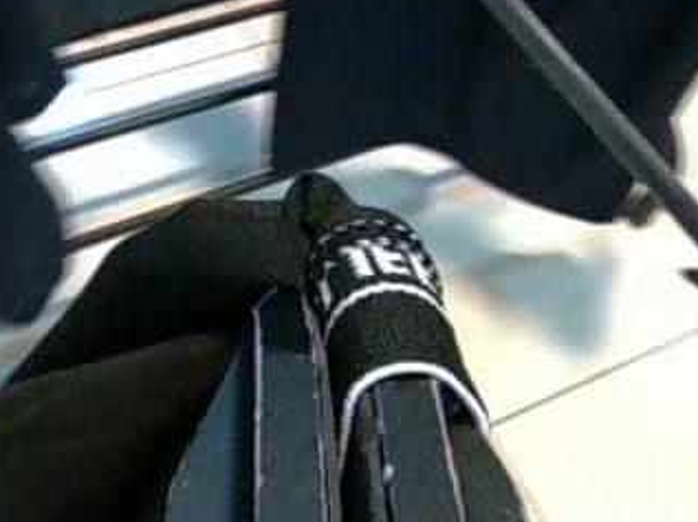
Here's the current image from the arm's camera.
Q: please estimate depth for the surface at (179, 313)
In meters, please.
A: 0.116
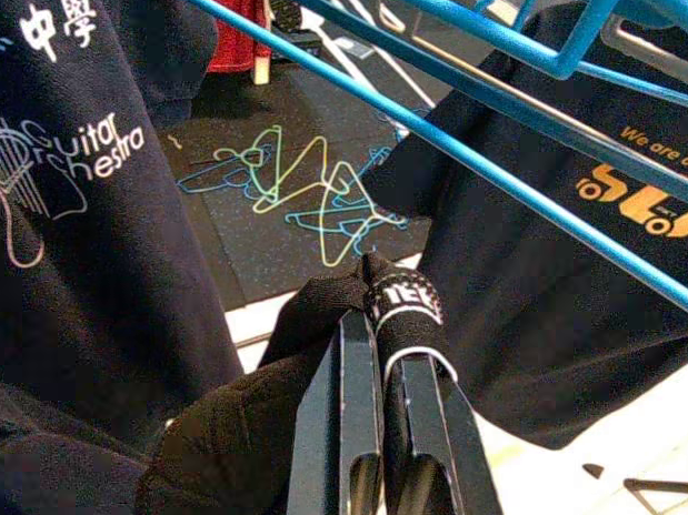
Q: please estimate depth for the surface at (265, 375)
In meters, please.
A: 0.111
